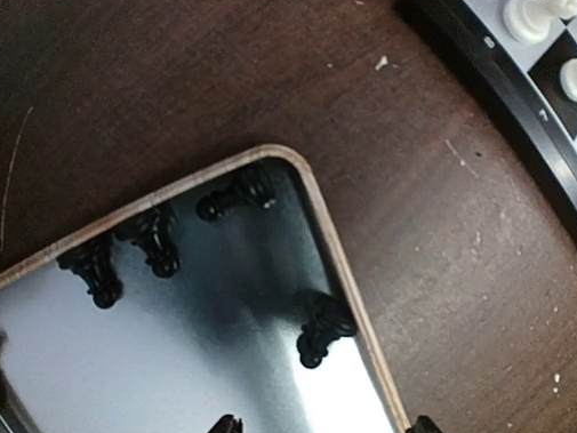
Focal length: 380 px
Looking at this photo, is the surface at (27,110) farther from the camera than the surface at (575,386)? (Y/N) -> N.
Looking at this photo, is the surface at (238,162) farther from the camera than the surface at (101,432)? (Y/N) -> N.
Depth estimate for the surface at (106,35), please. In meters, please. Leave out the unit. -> 0.115
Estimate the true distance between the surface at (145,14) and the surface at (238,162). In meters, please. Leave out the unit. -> 0.065
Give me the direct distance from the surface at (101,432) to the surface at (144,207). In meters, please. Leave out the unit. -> 0.100
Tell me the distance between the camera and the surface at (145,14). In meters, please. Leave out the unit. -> 0.115
